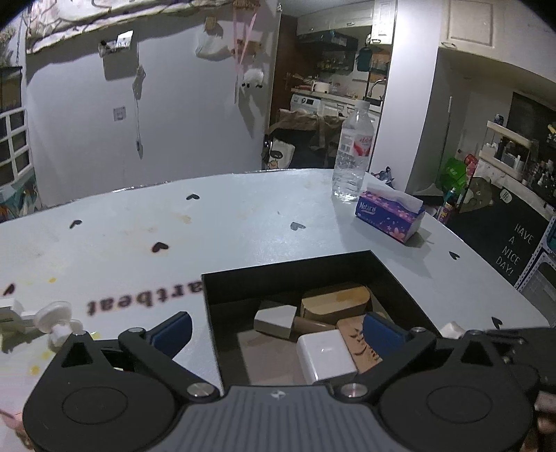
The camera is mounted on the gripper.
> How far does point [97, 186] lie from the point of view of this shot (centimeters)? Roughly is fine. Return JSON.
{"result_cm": 92}
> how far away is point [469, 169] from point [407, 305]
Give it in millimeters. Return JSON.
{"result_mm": 1650}
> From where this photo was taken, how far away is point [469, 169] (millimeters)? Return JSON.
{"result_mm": 1285}
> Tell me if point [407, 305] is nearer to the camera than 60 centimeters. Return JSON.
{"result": true}
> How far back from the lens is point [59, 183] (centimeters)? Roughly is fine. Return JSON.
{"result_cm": 82}
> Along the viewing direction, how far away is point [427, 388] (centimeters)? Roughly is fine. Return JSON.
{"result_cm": 5}
